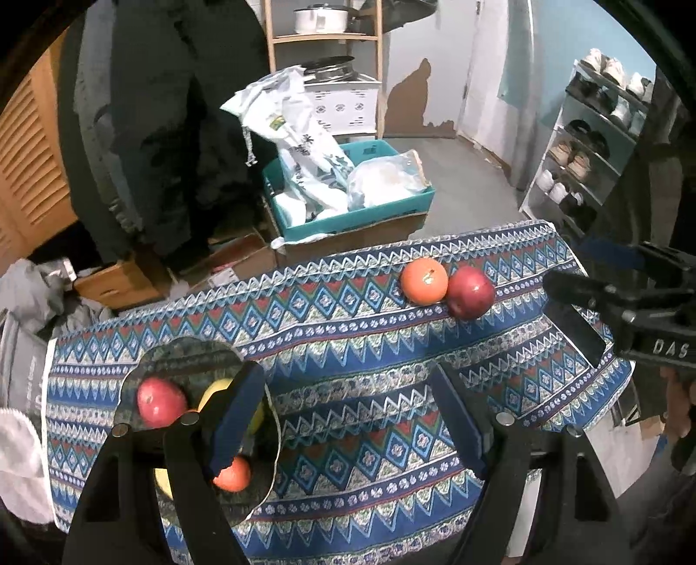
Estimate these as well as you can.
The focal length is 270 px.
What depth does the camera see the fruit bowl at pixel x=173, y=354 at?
About 11.3 in.
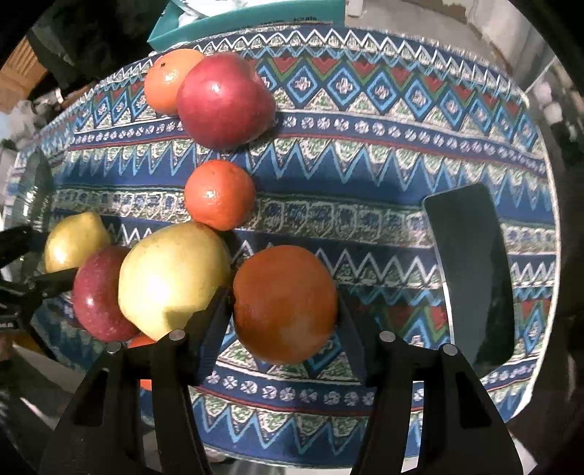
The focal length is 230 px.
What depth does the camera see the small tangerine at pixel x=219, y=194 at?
About 5.0 in.
